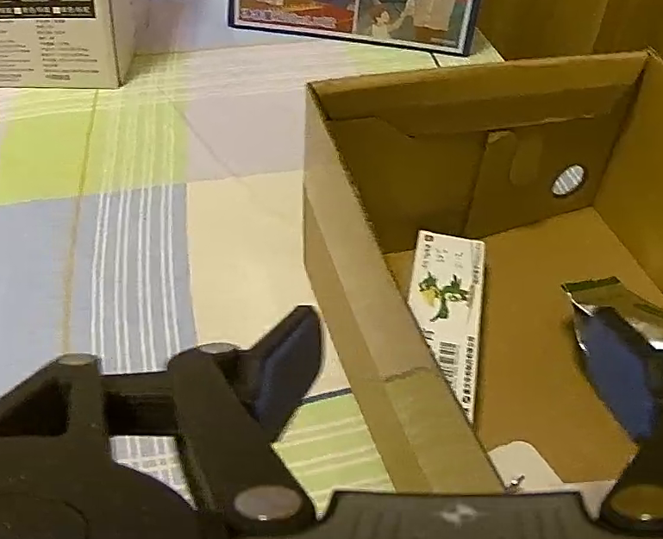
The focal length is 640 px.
Say the depth of the spot at column 584, row 168.
39.8 cm
Who's closer to the camera, the spot at column 260, row 448 or the spot at column 116, row 182?
the spot at column 260, row 448
From the camera, how far is the spot at column 246, row 416?
8.3 cm
